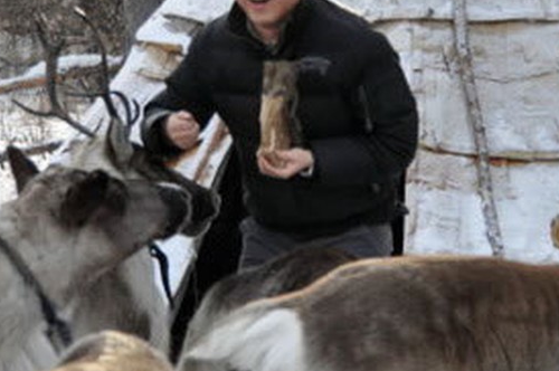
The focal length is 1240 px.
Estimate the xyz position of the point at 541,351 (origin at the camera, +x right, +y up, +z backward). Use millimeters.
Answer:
(741, -470, -3477)

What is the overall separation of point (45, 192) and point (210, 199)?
607 millimetres

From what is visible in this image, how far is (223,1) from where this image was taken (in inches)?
336

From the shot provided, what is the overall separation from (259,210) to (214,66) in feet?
1.81

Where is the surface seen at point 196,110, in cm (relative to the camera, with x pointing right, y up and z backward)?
(-31, 28, -460)

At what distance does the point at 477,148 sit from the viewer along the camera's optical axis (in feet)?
24.8

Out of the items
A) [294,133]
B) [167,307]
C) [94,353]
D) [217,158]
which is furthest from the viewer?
[217,158]

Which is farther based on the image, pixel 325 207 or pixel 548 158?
pixel 548 158

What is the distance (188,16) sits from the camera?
8513 millimetres

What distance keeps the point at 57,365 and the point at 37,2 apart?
14766 mm

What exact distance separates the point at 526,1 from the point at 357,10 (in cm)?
113

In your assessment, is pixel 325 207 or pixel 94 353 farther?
pixel 325 207

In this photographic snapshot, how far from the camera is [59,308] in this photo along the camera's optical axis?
4358mm

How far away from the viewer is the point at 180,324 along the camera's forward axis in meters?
5.98

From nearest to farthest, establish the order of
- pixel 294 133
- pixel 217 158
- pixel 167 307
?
1. pixel 294 133
2. pixel 167 307
3. pixel 217 158

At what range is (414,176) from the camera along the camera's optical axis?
24.8 feet

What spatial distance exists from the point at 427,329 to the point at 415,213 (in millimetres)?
4112

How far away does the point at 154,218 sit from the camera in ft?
14.4

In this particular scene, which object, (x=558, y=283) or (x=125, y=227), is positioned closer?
(x=558, y=283)

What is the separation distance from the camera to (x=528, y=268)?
143 inches

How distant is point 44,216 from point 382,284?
1462 millimetres

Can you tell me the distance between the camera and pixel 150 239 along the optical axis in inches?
174

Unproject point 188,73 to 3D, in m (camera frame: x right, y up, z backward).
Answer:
(-0.33, 0.41, -4.56)
